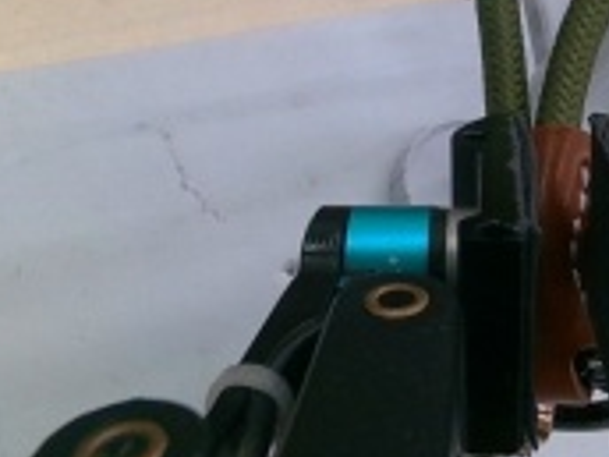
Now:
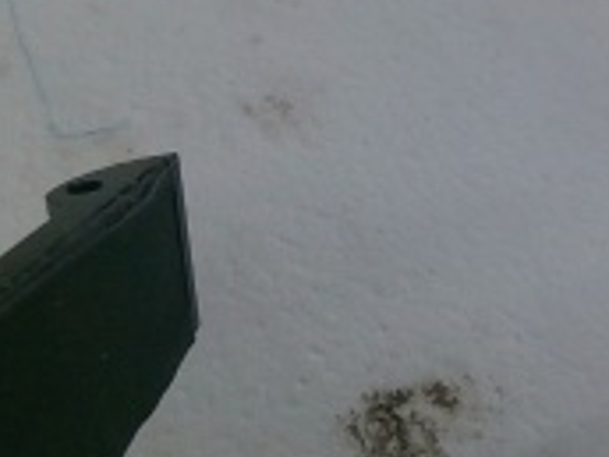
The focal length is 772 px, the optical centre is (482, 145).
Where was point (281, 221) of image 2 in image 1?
out of view
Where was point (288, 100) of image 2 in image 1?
out of view
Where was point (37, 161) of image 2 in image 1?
out of view
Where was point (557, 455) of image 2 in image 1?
out of view
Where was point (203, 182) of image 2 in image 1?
out of view
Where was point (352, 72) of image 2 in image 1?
out of view
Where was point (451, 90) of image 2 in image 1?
out of view
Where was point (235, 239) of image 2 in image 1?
out of view
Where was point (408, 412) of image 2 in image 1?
out of view
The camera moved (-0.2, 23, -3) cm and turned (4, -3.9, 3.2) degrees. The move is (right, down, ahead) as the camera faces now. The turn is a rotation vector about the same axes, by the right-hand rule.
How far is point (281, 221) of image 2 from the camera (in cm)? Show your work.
Match in image 1: out of view, so can't triangulate
Estimated depth: about 15.6 cm
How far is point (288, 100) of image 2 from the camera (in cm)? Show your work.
Match in image 1: out of view, so can't triangulate
Estimated depth: about 17.3 cm
